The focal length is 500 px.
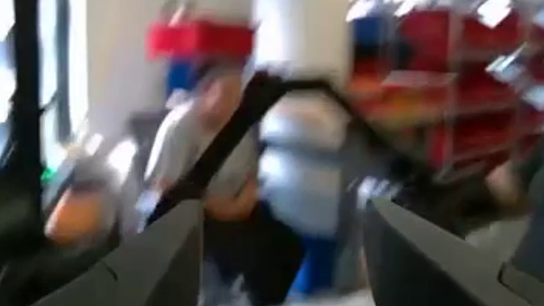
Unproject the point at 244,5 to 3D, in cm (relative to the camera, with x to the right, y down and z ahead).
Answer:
(-21.0, -110.9, 371.1)

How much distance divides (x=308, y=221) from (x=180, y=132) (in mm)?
964

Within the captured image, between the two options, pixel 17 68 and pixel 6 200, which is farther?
pixel 17 68

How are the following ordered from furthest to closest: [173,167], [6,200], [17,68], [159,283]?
[173,167] → [17,68] → [6,200] → [159,283]

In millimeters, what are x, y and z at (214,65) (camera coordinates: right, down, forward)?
(-320, -475, 2684)

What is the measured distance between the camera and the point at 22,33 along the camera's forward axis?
62.1 centimetres

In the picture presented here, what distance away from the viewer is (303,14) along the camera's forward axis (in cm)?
345.3

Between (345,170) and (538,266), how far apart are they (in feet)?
4.862

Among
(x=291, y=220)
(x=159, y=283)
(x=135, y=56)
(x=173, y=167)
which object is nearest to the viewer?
(x=159, y=283)

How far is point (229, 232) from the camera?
192.2 centimetres

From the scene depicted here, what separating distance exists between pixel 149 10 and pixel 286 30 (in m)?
0.963

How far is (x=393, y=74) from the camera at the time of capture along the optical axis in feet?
11.860

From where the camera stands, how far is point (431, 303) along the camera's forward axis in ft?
0.252

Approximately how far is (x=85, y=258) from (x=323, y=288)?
87.62 inches

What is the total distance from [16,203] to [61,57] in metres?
3.014

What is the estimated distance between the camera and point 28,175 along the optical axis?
0.659 metres

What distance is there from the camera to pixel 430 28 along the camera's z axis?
11.395 ft

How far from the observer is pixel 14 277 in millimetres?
350

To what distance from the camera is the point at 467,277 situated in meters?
0.071

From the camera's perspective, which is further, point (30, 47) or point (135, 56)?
point (135, 56)

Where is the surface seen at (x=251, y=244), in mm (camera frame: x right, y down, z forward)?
(-87, 356, 1964)

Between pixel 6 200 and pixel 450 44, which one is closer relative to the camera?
pixel 6 200
